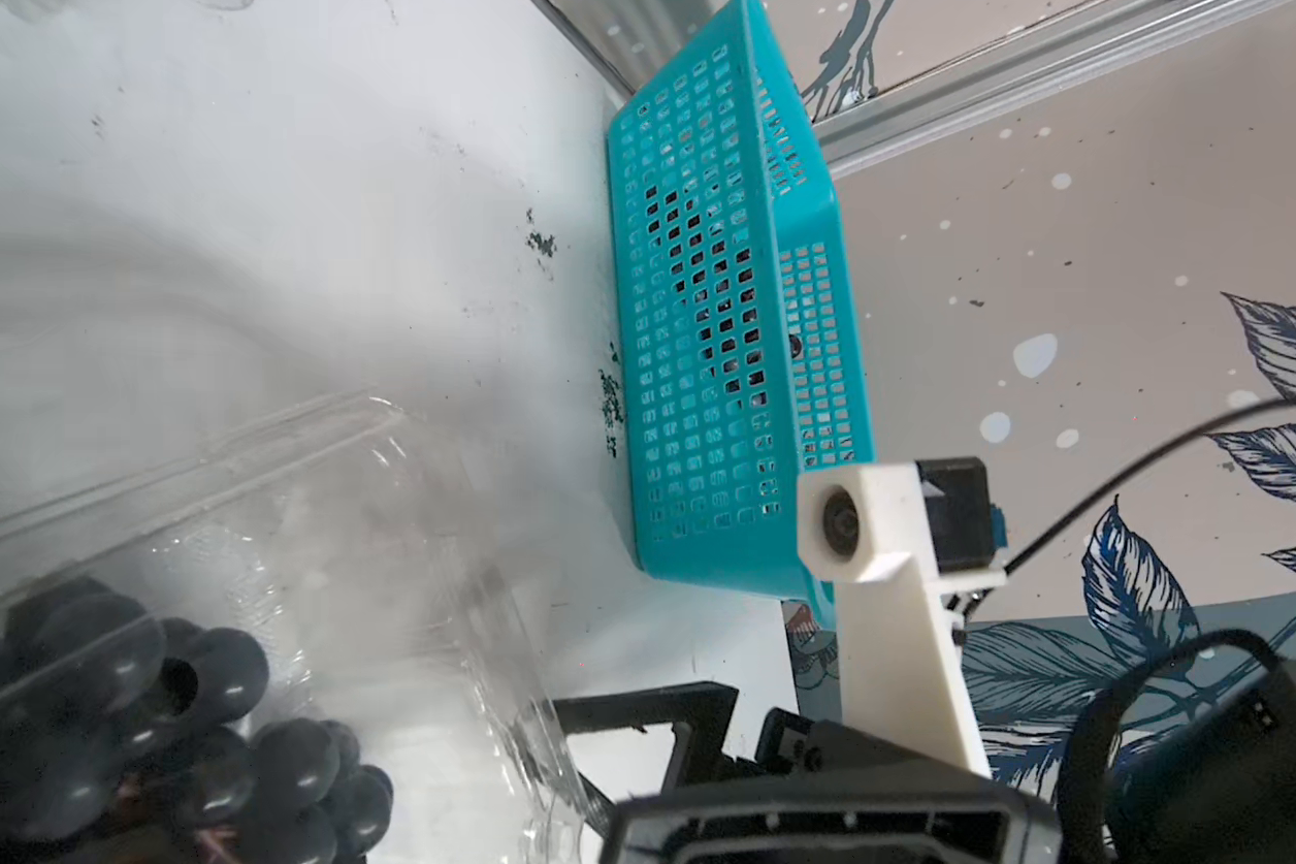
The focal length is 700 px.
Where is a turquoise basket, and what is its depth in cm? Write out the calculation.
Position in the image: (747, 392)
Edge pixels: (719, 13), (761, 594)
Size in pixels = sqrt((761 - 719)^2 + (594 - 13)^2) = 583 px
Physical size: about 30.3 cm
Distance = focal length * physical size / size in pixels = 700 * 30.3 / 583 = 36.4 cm
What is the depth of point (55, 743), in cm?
10.4
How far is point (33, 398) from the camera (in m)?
0.153
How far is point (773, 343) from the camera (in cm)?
34.4
